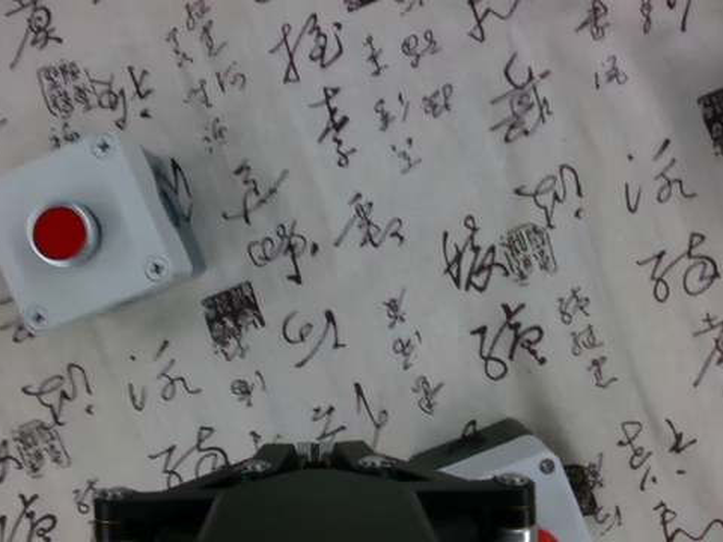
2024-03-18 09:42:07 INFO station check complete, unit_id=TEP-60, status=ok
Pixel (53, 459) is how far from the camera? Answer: 15.3 inches.
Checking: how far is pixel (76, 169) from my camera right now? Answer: 12.0 inches.
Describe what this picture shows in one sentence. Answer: A dark gripper reaches over a white cloth covered in black East Asian-style calligraphy, with a pale box bearing a red push button on the left and another similar box partly hidden at the bottom.
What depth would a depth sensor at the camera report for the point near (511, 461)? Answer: 13.2 inches.
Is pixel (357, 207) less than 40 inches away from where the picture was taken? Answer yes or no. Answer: Yes.
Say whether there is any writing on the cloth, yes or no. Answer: Yes, the cloth is covered in dark handwritten-style characters.
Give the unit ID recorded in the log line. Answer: TEP-60
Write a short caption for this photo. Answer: Red push-button boxes on a calligraphy-print cloth, seen from above a gripper.
